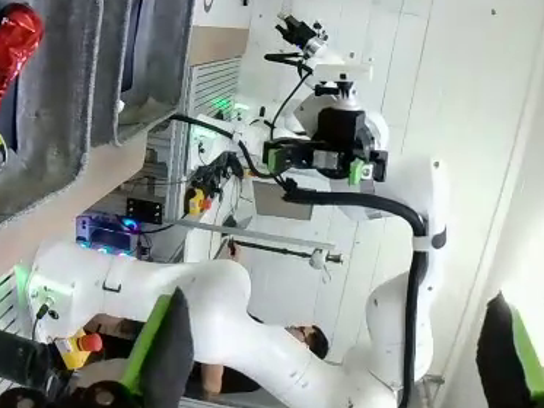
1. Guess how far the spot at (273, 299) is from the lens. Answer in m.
I'd say 4.021 m.
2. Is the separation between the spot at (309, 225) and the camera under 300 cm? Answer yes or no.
no
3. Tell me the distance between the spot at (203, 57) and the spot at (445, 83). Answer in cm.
About 207.1 cm.
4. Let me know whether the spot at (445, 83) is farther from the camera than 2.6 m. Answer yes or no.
yes
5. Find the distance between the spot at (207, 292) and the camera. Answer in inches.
About 34.6 in.
